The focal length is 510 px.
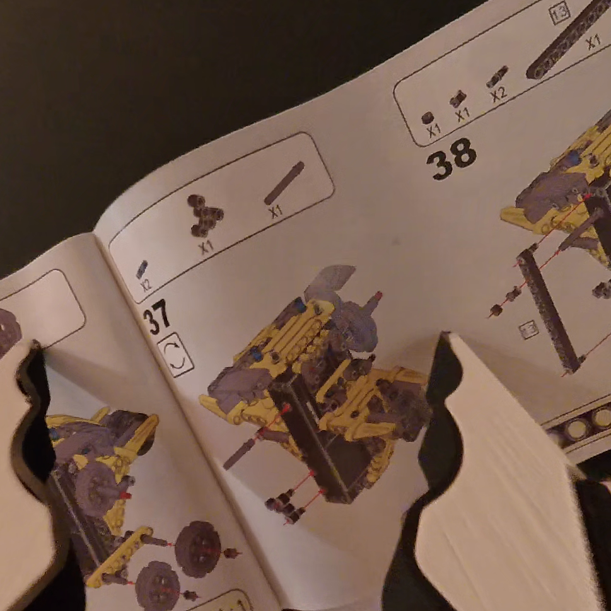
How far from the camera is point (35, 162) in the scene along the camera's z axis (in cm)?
13.6

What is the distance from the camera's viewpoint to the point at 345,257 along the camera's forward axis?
0.448 ft

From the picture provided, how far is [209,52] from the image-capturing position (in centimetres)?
14.3

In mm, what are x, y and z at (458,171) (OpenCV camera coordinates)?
(37, -32, 144)

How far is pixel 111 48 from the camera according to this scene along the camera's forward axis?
140 mm

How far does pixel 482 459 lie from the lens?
0.09m

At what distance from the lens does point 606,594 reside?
68 millimetres

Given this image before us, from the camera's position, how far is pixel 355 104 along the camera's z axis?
5.60 inches

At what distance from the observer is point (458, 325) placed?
0.14 meters

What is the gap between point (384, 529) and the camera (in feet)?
0.45
